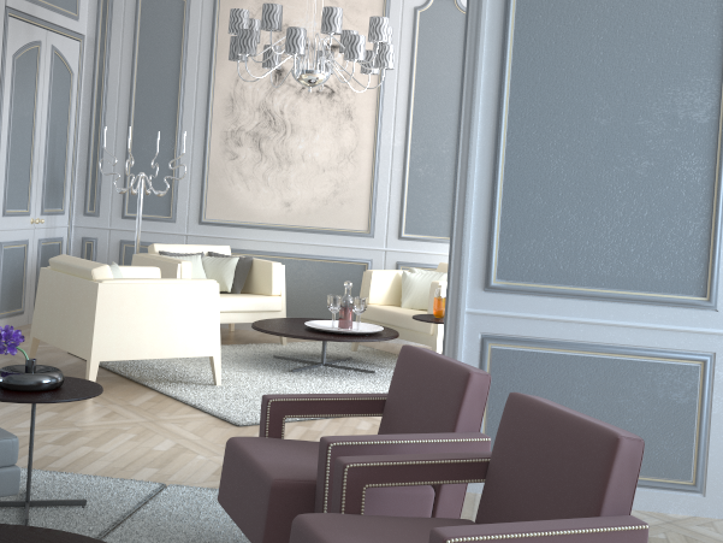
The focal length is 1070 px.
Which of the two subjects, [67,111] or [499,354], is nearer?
[499,354]

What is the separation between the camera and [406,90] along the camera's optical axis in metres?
7.52

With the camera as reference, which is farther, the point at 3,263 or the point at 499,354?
the point at 3,263

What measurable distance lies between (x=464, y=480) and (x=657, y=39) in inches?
77.4

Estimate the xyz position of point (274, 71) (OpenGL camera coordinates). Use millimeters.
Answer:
(-626, 1443, -7645)

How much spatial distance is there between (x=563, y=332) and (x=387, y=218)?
382 centimetres

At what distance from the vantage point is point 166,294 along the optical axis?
17.7 ft

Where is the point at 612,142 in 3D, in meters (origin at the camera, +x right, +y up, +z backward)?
(0.90, 0.46, -3.79)

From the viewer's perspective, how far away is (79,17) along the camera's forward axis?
7693 millimetres

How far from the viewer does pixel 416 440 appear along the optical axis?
8.85 ft

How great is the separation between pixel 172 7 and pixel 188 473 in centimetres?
467

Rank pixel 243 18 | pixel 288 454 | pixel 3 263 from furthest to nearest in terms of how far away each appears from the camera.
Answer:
1. pixel 3 263
2. pixel 243 18
3. pixel 288 454

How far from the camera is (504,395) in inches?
154

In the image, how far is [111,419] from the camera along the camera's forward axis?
4724mm

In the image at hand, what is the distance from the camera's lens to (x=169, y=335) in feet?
17.7

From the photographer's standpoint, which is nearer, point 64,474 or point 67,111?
point 64,474

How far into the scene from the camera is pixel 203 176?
25.5 ft

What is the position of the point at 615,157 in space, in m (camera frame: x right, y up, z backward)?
(0.91, 0.41, -3.80)

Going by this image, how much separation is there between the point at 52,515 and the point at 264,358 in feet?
10.6

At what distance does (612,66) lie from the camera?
149 inches

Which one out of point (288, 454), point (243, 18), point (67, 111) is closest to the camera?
point (288, 454)

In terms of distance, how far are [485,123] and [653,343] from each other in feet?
3.26

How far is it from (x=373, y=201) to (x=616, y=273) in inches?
153
